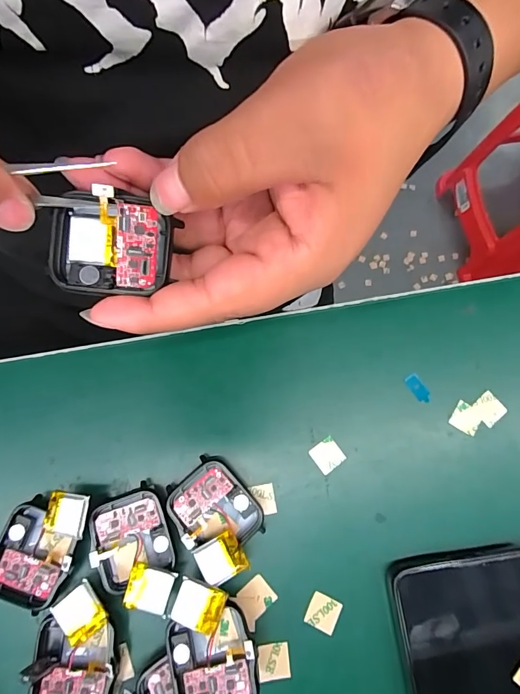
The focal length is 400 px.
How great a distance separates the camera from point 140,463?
0.701 ft

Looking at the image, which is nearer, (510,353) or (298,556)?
(298,556)

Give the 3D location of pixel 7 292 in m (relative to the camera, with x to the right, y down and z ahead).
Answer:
(-0.291, -0.063, 0.458)

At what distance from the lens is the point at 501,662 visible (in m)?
0.188

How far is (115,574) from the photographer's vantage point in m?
0.197

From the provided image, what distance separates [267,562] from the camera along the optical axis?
0.204 metres

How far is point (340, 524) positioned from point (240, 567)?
5.8cm

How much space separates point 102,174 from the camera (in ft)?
0.488

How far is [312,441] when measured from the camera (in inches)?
8.61

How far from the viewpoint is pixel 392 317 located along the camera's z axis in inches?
9.24

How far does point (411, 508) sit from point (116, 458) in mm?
161

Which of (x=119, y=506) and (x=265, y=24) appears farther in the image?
(x=119, y=506)

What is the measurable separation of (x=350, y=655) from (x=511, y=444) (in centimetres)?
13.9

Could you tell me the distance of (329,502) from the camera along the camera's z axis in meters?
0.212

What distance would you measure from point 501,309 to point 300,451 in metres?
0.147

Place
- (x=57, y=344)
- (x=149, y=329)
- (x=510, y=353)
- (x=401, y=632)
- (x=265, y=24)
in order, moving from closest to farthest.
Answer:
(x=149, y=329), (x=265, y=24), (x=401, y=632), (x=510, y=353), (x=57, y=344)

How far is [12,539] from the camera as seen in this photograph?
0.195 metres

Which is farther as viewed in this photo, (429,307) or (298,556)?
(429,307)

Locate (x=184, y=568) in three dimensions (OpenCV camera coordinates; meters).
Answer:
(-0.036, 0.106, 0.191)

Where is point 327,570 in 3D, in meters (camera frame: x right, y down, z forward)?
(0.035, 0.115, 0.205)

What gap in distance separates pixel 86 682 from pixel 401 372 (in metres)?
0.218

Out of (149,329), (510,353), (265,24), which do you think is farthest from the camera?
(510,353)

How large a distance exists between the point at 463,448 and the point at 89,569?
0.667 ft
